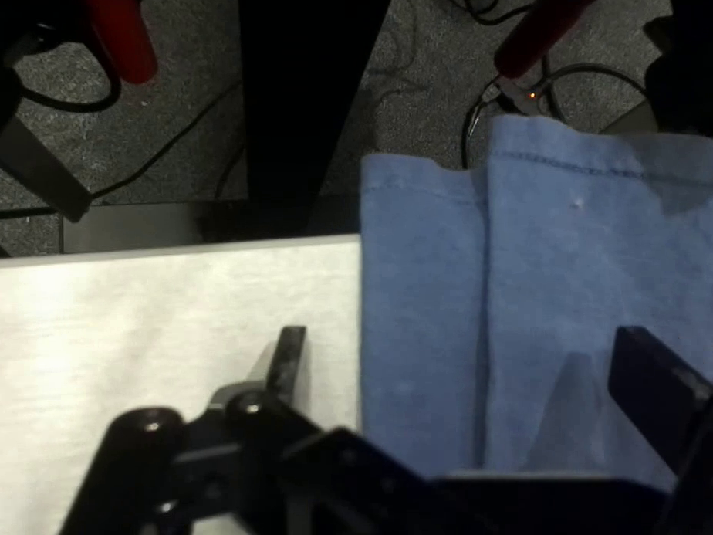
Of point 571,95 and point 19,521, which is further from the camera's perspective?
point 571,95

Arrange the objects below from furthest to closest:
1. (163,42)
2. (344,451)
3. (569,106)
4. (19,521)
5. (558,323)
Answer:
(569,106) → (163,42) → (558,323) → (19,521) → (344,451)

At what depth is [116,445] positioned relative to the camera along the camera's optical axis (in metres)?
0.10

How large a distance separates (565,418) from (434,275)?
5.7 centimetres

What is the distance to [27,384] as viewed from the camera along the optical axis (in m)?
0.15

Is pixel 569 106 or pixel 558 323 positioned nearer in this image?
pixel 558 323

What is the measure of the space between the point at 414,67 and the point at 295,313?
0.93 meters

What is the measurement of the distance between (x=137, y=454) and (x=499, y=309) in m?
0.11

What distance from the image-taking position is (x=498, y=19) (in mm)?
1052

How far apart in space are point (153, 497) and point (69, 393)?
0.261 feet

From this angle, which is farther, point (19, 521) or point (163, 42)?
point (163, 42)

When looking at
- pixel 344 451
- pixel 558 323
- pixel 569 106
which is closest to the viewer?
pixel 344 451

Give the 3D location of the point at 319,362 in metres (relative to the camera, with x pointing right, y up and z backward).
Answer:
(-0.011, -0.028, -0.166)

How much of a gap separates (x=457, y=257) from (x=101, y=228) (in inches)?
30.47

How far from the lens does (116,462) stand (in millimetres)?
96

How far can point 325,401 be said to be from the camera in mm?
164

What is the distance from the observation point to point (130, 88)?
896mm

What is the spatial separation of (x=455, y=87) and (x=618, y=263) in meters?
0.90

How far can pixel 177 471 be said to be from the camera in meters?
0.10

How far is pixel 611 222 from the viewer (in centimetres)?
18.4

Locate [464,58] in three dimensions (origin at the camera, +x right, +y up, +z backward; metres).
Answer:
(0.195, 0.378, -1.029)

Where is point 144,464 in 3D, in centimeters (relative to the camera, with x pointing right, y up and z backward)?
(-3.6, -3.3, -9.5)

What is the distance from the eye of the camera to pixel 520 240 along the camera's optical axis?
0.585 ft
